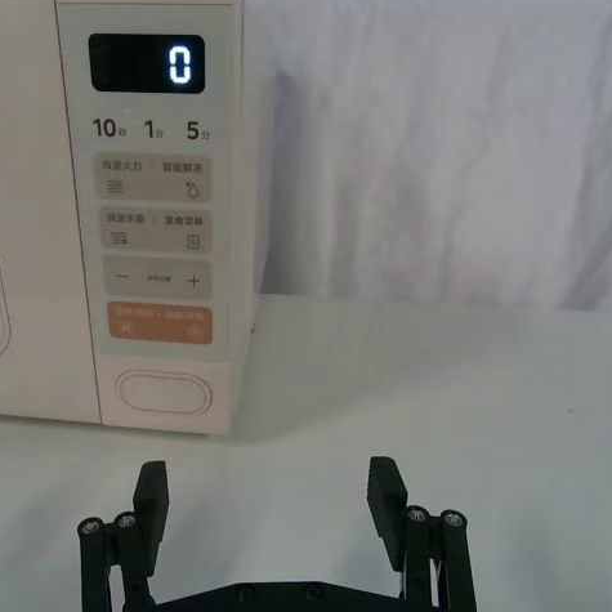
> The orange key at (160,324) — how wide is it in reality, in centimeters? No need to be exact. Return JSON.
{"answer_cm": 2}
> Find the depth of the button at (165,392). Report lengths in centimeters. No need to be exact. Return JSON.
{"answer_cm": 30}
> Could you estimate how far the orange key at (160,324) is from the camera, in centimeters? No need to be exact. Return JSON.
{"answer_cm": 28}
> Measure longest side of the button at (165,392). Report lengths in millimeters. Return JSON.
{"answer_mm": 58}
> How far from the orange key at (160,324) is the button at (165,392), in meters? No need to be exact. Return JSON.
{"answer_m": 0.05}
